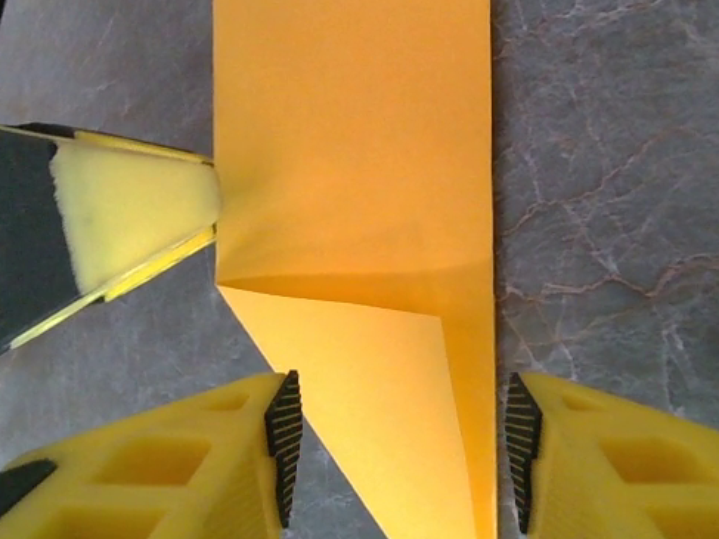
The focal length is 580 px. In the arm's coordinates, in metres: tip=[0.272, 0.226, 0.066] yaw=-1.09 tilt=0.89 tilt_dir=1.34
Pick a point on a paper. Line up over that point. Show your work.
Paper: at (355, 130)
Going straight down, the gripper lands at: (559, 352)
Error right in the image ≈ -0.055 m
Error up in the image ≈ 0.055 m
Image right, in the arm's axes = (cos(yaw), sin(yaw)) = (cos(-1.09), sin(-1.09)) = (0.462, -0.887)
Image up, in the arm's axes = (-sin(yaw), cos(yaw)) = (0.887, 0.462)
Move = error right × image right + error up × image up = -0.055 × (0.462, -0.887) + 0.055 × (0.887, 0.462) = (0.023, 0.074) m
New position = tip + move = (0.272, 0.226) + (0.023, 0.074) = (0.295, 0.300) m
Length of the move = √(0.023² + 0.074²) = 0.077 m
Lined up to begin with (within 0.02 m)? 0.077 ≥ 0.02, so no
